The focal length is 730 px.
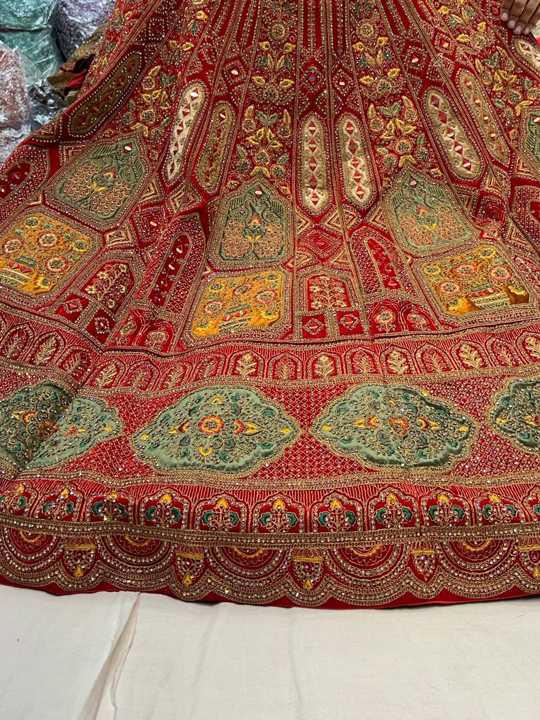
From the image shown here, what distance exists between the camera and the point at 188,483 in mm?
769

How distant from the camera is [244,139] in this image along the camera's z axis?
115 centimetres

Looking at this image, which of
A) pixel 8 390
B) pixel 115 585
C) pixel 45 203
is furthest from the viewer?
pixel 45 203

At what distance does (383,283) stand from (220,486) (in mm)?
412

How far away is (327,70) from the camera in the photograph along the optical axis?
1173 millimetres

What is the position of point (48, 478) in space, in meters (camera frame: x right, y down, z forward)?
(-0.23, 0.12, 0.80)

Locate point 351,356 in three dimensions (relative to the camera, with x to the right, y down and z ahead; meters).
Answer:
(0.10, -0.01, 0.93)

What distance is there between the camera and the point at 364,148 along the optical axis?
1.16 metres

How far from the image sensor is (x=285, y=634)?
67 centimetres

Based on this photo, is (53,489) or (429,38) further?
(429,38)

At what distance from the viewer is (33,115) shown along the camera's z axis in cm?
313

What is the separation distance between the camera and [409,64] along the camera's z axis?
116cm

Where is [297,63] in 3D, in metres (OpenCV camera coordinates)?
(0.05, -0.50, 1.17)

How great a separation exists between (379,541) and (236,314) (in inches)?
15.3

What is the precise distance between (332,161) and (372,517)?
0.64 metres

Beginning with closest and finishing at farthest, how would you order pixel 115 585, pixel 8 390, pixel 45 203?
pixel 115 585
pixel 8 390
pixel 45 203

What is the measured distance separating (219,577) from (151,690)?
0.15m

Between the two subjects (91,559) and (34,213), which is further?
(34,213)

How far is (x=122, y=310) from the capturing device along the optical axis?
40.1 inches

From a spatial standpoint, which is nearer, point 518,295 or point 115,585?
point 115,585

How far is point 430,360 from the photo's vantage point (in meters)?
0.92

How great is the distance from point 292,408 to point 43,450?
0.95 ft

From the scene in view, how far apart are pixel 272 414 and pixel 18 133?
2549 mm
